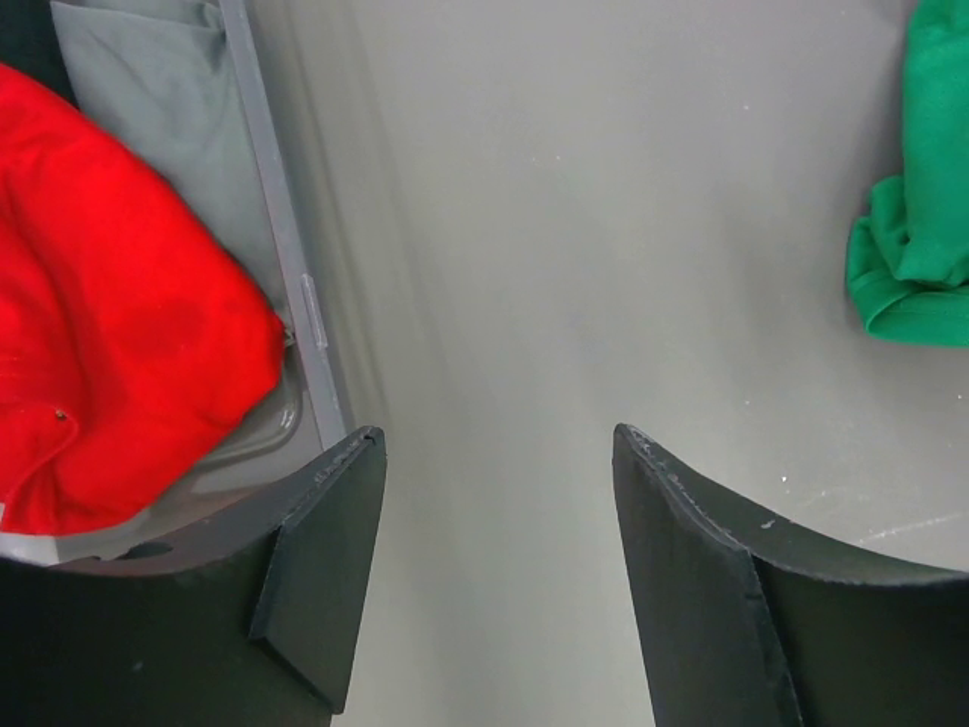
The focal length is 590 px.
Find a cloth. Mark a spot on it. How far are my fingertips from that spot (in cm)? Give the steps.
Where the fingertips would meet: pixel (496, 440), depth ≈ 14.9 cm
Cloth: pixel (910, 246), depth ≈ 29.3 cm
Ahead = object depth - fingertip depth = 29.3 - 14.9 = 14.4 cm
Right of the fingertips ≈ 20.9 cm
Down from the fingertips ≈ -7.9 cm
Straight-line distance = √(ahead² + right² + down²) = √(14.4² + 20.9² + (-7.9)²) = 26.6 cm
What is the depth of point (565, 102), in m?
0.36
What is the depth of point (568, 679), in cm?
33.1
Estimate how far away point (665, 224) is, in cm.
34.1
